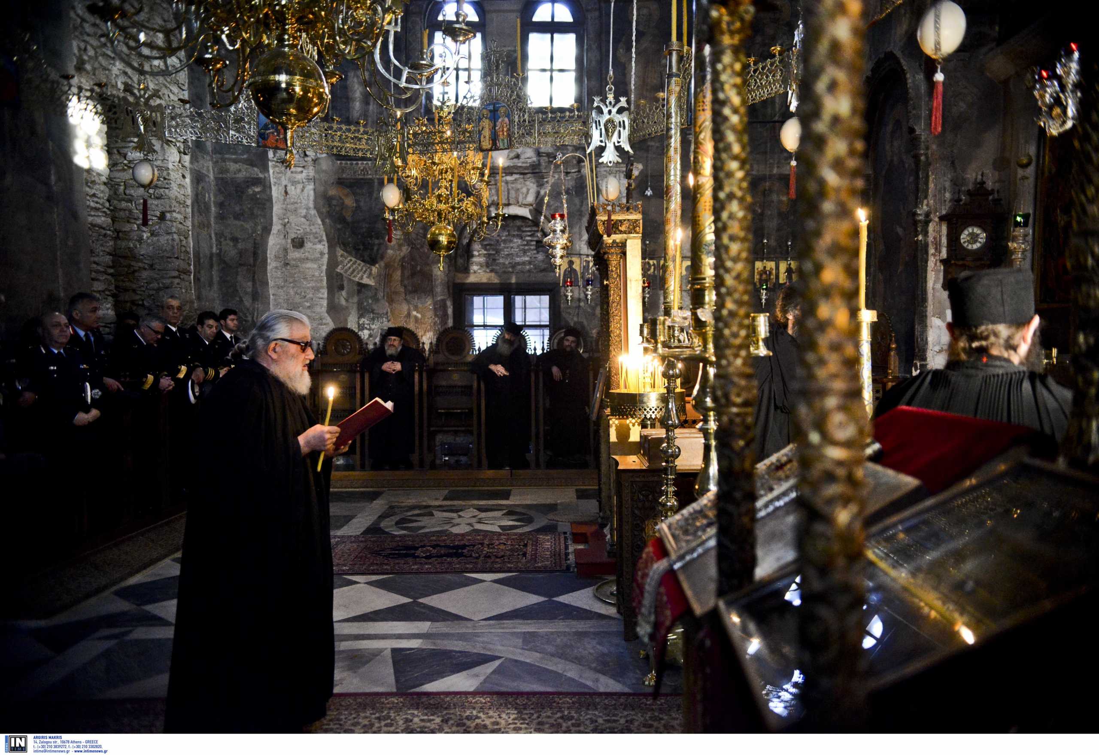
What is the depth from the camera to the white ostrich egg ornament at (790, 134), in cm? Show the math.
Opposite edges: (796, 116), (789, 151)
Real span across the view ≈ 31.9 cm
Span in pixels = √((796 - 789)² + (151 - 116)²) = 36 px
Focal length ≈ 720 px
Distance = focal length · real span / span in pixels = 720 · 31.9 / 36 = 638.0 cm
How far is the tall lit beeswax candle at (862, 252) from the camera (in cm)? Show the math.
Opposite edges: (862, 207), (862, 309)
Real span across the view ≈ 31.7 cm
Span in pixels = 309 - 207 = 102 px
Distance = focal length · real span / span in pixels = 720 · 31.7 / 102 = 223.8 cm
